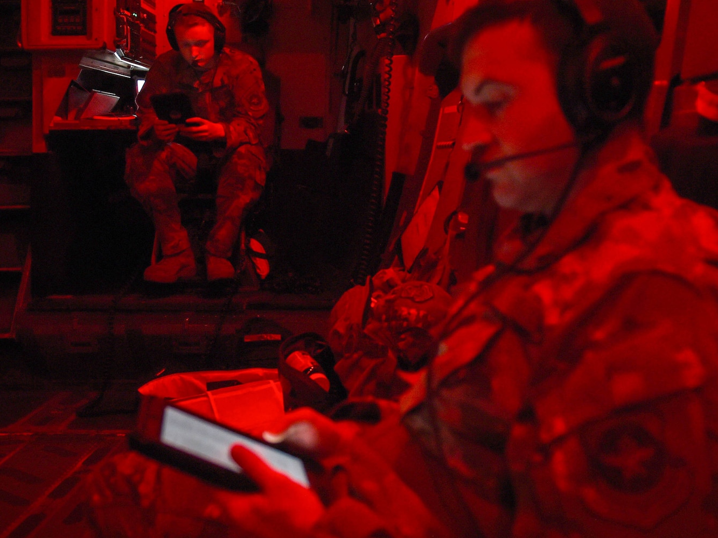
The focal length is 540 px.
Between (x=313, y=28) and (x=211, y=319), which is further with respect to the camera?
(x=313, y=28)

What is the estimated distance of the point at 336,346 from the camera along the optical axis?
6.48 ft

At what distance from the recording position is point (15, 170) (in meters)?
3.51

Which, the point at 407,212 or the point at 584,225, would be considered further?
the point at 407,212

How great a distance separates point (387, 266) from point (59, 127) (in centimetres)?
209

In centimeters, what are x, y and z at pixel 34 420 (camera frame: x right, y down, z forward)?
(-146, 68, 269)

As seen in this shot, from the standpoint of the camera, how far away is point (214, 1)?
4880 millimetres

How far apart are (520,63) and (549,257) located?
0.27 meters

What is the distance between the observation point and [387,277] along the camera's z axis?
2.02 metres

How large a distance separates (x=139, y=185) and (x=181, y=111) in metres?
0.49

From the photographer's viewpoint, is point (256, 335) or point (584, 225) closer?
point (584, 225)

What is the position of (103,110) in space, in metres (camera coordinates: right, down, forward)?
(-1.69, -1.08, 3.79)

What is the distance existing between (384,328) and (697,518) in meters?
1.23

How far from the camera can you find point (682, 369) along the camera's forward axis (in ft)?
1.69

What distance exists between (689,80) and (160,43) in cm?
473

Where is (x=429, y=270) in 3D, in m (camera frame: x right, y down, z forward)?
(0.28, 0.01, 2.14)

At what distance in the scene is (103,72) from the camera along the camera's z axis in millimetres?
3850

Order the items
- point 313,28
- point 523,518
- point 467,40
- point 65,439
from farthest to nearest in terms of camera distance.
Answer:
point 313,28 > point 65,439 > point 467,40 > point 523,518

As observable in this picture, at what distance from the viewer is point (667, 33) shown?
3.72ft

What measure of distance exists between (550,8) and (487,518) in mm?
687

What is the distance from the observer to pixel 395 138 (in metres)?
3.25

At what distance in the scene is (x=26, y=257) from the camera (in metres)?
3.31

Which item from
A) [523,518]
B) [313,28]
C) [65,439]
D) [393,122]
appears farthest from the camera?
[313,28]
